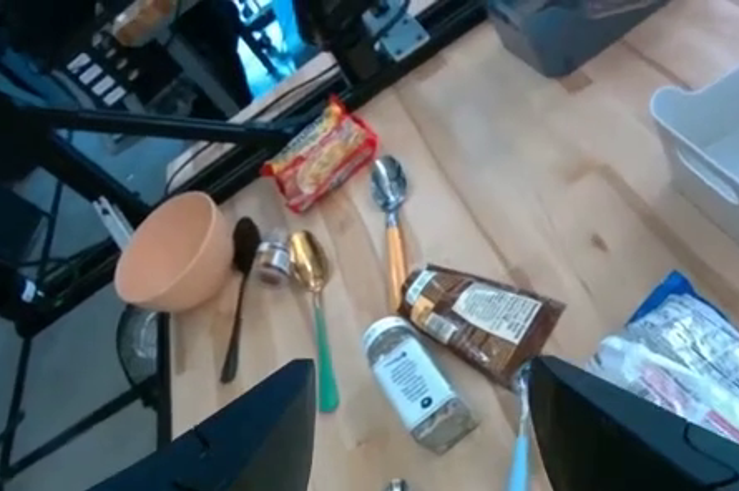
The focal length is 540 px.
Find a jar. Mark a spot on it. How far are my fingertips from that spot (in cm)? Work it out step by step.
Where the fingertips would meet: at (435, 386), depth ≈ 10.9 cm
Jar: at (435, 413), depth ≈ 37.8 cm
Forward = object depth - fingertip depth = 37.8 - 10.9 = 26.9 cm
Right of the fingertips ≈ 2.7 cm
Down from the fingertips ≈ 6.5 cm
Total distance = sqrt(forward^2 + right^2 + down^2) = sqrt(26.9^2 + 2.7^2 + 6.5^2) = 27.8 cm
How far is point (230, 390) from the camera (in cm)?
55.0
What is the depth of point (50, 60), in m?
1.594
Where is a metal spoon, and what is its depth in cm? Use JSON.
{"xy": [309, 259], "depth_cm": 55.6}
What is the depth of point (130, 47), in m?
1.653
